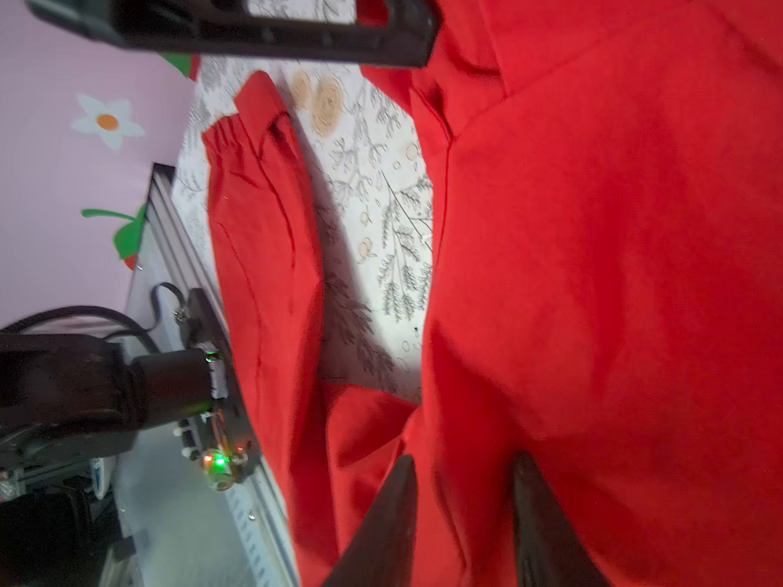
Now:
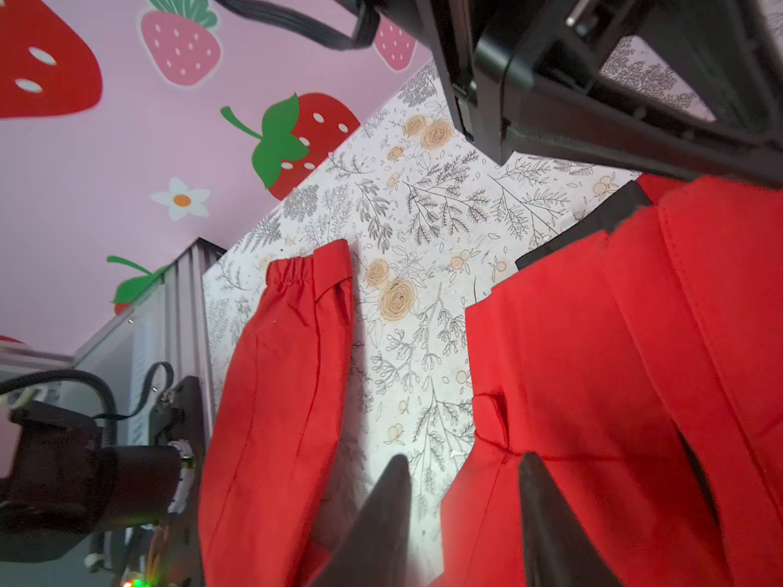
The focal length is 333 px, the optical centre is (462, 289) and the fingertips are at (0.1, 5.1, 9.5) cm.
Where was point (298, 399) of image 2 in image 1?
[281, 266]
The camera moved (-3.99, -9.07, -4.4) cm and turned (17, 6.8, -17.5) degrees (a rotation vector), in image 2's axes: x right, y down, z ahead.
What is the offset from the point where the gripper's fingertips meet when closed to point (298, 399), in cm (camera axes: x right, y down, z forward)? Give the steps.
In image 1: (281, 266)
Lens distortion: small, but non-square pixels can throw off triangulation
Estimated depth: about 30.2 cm
Right of the camera: about -14.8 cm
Down from the camera: about 9.3 cm
Offset = (right, down, depth) - fingertips = (-14.8, 9.3, 30.2) - (0.1, 5.1, 9.5) = (-14.9, 4.2, 20.7) cm
Is that point where the fingertips would close? no
